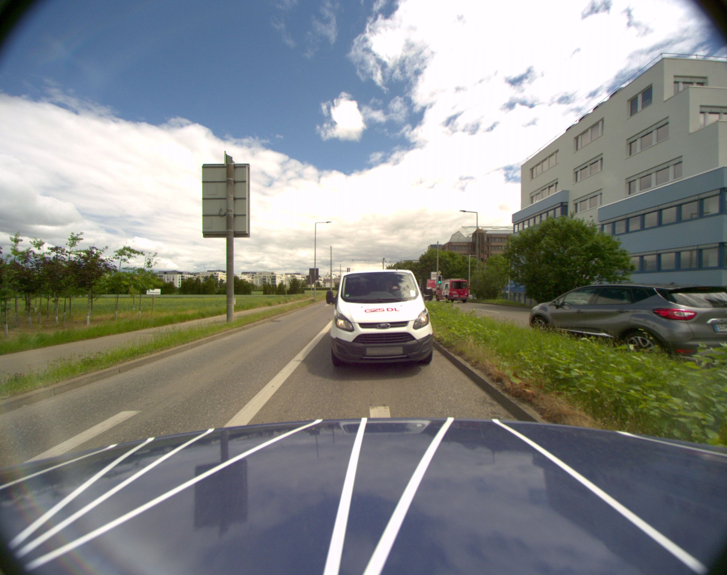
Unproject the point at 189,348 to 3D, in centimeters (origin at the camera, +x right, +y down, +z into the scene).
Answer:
(-481, 159, 701)

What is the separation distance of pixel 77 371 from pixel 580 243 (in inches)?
870

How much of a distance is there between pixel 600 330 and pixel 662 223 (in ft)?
83.3

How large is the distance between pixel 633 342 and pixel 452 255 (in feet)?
239

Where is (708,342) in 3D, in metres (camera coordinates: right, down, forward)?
(5.12, 0.78, 3.80)

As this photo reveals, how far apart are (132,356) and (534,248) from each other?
21.6 meters

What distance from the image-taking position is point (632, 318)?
4945mm

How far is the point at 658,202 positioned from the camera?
20.8 m

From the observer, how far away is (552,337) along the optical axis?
5.65 metres

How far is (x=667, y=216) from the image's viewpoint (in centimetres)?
2433

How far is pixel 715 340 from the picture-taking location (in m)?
3.72

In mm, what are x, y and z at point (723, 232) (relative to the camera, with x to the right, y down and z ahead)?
(23954, -3884, 17069)

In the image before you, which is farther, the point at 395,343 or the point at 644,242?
the point at 644,242

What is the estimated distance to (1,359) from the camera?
8509mm

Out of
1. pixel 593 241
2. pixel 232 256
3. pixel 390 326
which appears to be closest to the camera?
pixel 390 326

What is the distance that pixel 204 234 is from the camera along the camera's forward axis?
39.1ft

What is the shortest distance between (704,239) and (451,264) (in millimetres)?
53820

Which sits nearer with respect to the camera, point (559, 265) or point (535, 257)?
point (559, 265)

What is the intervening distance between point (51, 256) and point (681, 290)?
156ft

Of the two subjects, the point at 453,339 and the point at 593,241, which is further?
the point at 593,241

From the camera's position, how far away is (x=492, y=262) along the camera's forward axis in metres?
68.3

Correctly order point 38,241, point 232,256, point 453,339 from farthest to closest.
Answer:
1. point 38,241
2. point 232,256
3. point 453,339

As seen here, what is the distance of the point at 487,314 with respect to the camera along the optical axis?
15.3 metres
